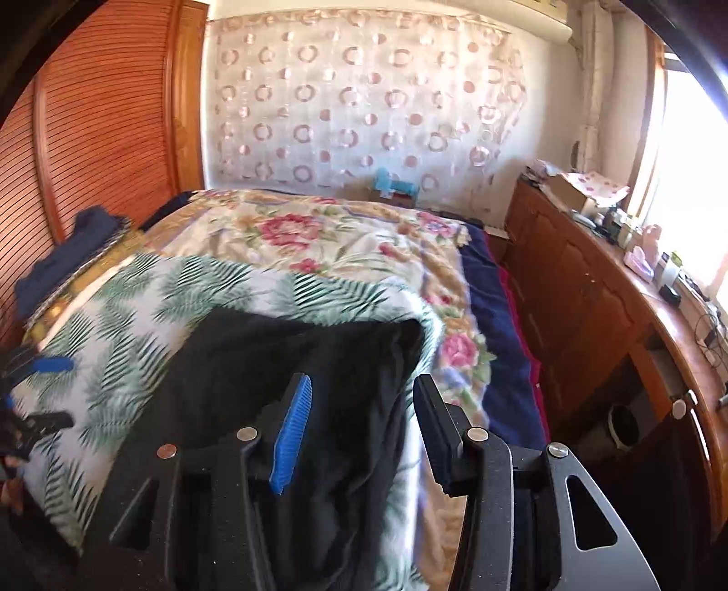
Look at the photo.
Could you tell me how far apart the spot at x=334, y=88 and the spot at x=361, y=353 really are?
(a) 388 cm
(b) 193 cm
b
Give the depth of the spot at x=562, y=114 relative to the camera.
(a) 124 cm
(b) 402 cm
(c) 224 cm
a
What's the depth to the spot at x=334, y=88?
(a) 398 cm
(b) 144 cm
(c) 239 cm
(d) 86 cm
b
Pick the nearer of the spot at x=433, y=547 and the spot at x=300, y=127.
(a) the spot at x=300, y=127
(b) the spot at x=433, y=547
b
